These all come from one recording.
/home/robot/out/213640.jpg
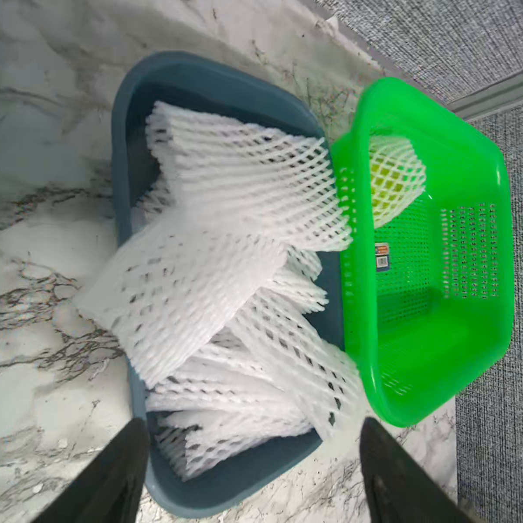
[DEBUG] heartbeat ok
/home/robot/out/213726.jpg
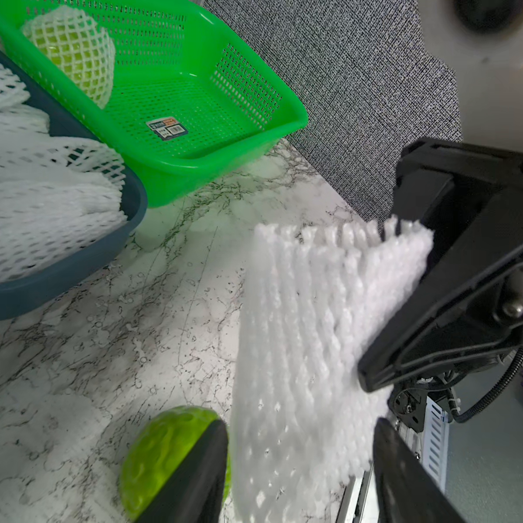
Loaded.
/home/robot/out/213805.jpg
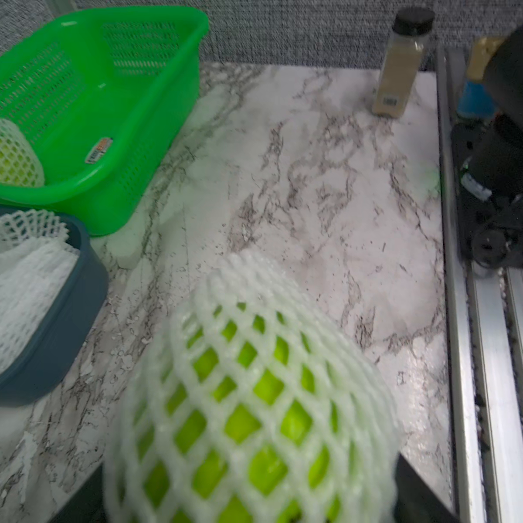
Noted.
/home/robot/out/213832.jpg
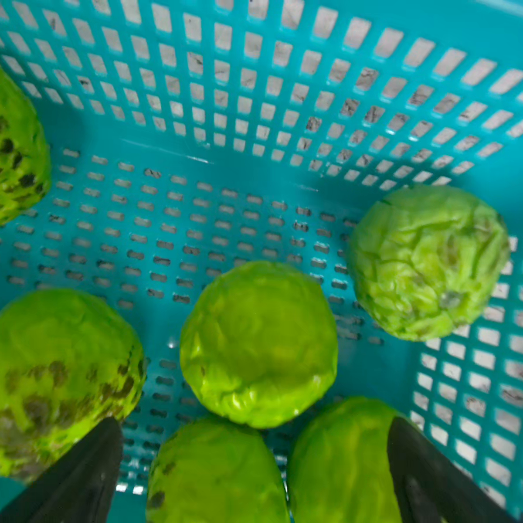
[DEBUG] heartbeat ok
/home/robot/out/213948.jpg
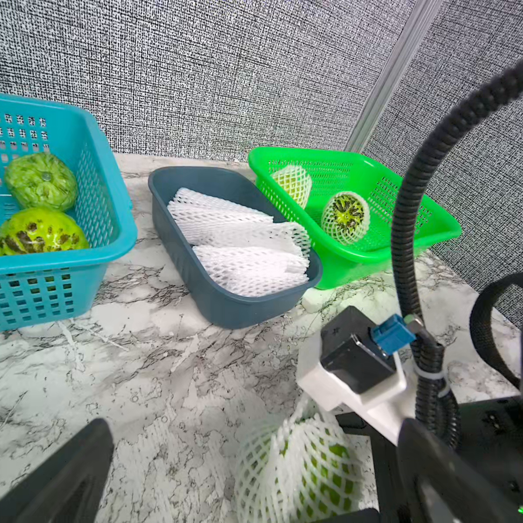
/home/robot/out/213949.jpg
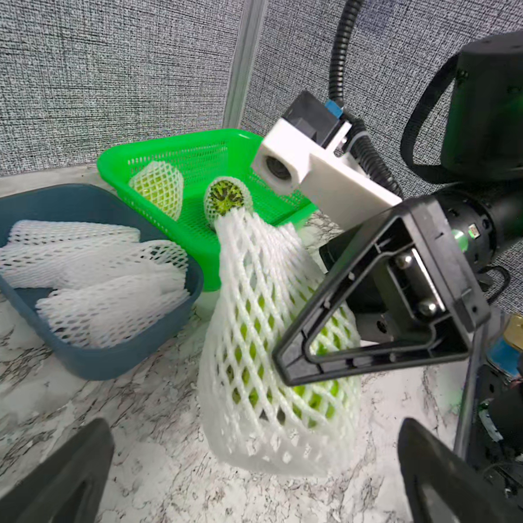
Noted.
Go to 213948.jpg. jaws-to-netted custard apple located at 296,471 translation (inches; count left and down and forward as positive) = [-1, 4, 2]
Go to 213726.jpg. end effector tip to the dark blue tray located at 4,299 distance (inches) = 8
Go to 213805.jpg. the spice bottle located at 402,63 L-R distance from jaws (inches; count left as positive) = -7
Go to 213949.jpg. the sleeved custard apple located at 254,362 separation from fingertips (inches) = 1
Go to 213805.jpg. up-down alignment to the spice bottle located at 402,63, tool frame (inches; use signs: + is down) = -5
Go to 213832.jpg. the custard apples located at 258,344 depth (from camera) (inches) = 5
